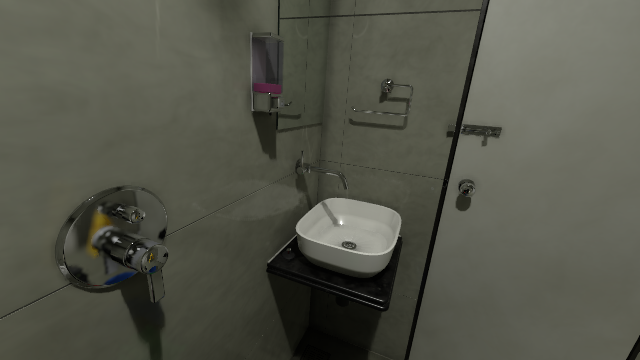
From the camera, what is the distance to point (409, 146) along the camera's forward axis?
108.0cm

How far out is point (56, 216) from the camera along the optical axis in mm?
358

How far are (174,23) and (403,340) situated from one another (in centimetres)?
155.2

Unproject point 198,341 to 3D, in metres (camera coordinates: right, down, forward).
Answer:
(-0.311, 0.414, 0.672)

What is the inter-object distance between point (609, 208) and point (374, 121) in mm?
855

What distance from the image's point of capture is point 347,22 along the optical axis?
1049 millimetres

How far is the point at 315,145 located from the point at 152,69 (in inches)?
30.43

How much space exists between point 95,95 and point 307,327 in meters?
1.548

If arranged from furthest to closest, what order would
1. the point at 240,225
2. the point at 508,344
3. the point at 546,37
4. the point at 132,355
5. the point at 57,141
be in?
the point at 508,344
the point at 546,37
the point at 240,225
the point at 132,355
the point at 57,141

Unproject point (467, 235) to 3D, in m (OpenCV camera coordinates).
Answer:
(0.611, 0.230, 1.086)

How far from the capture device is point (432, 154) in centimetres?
105.5

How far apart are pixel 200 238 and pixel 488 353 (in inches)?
53.06

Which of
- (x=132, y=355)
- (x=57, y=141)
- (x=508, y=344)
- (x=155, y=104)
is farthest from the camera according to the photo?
(x=508, y=344)

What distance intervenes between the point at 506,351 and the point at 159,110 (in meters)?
1.564

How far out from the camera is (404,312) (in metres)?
1.288

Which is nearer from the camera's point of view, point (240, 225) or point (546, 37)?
point (240, 225)

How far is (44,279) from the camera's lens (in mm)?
358

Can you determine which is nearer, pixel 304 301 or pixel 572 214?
pixel 572 214

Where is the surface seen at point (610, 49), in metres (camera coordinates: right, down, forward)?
(0.877, -0.394, 0.792)

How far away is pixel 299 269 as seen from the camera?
0.918 meters

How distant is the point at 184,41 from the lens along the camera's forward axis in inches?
19.29

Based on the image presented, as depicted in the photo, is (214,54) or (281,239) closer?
(214,54)

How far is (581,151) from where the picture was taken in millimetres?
879
